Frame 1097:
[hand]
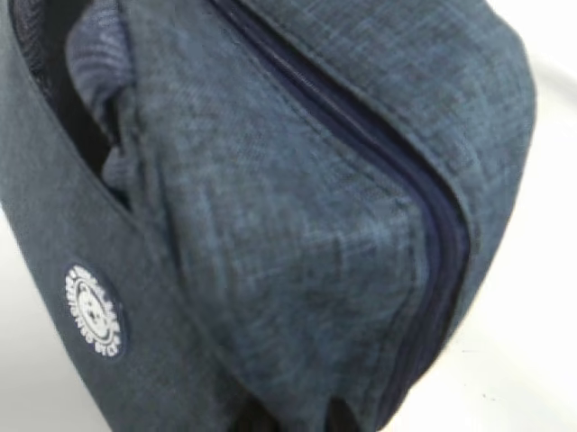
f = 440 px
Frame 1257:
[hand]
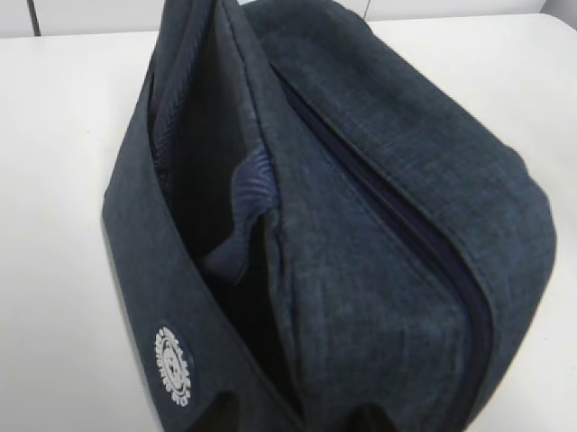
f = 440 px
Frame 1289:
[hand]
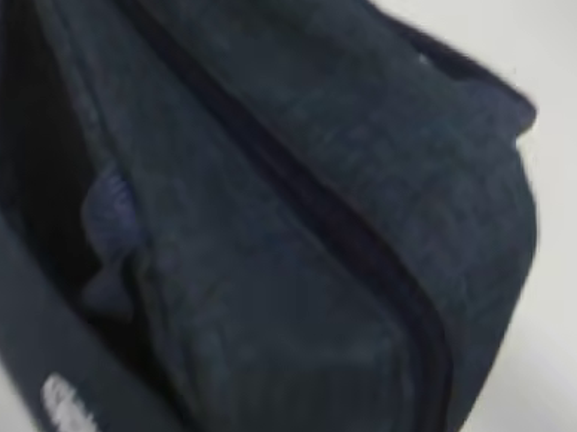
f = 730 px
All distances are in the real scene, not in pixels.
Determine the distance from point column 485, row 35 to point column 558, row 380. A string stretched from point column 485, row 35 to point column 558, row 380 would measure 22.6 centimetres.
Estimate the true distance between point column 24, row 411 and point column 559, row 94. Between point column 24, row 411 and point column 559, row 94, the distance is 32.5 centimetres.
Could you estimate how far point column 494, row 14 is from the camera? The depth at point column 494, row 14 is 46.6 centimetres.
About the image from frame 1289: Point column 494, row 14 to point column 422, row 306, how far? Going straight from point column 494, row 14 to point column 422, row 306 covers 34.9 centimetres.
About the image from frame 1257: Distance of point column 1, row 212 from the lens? The estimated depth of point column 1, row 212 from the camera is 28.8 centimetres.
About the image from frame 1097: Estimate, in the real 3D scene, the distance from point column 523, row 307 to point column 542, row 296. Taking depth into account, point column 523, row 307 and point column 542, row 296 are 1.7 centimetres apart.
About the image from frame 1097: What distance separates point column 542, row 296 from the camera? From the lens, point column 542, row 296 is about 25.2 centimetres away.
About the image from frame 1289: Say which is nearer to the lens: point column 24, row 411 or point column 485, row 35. The nearer to the camera, of point column 24, row 411 and point column 485, row 35, is point column 24, row 411.
